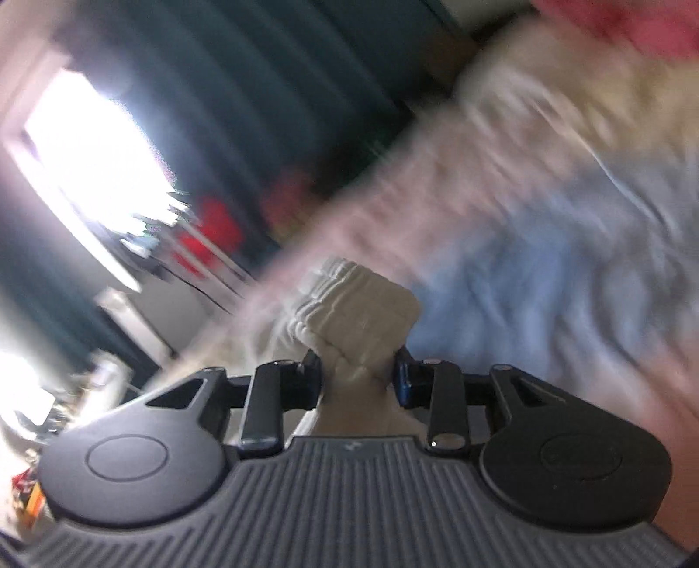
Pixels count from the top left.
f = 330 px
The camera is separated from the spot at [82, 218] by 153.6cm.
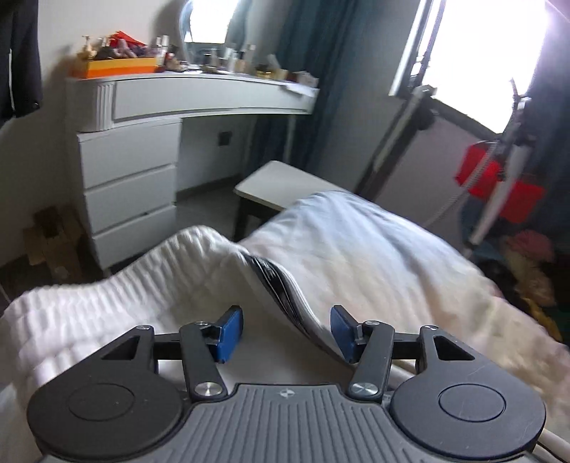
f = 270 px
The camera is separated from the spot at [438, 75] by 116.0cm.
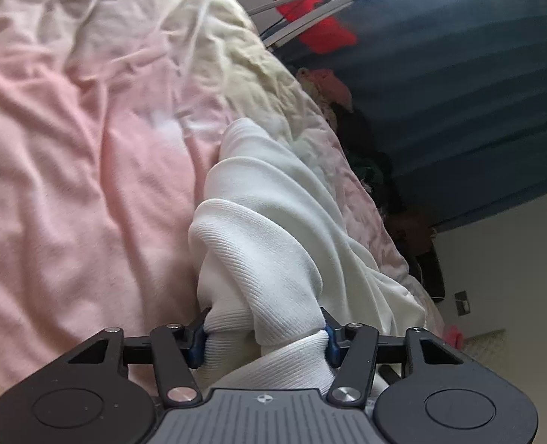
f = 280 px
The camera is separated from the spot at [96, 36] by 17.0cm.
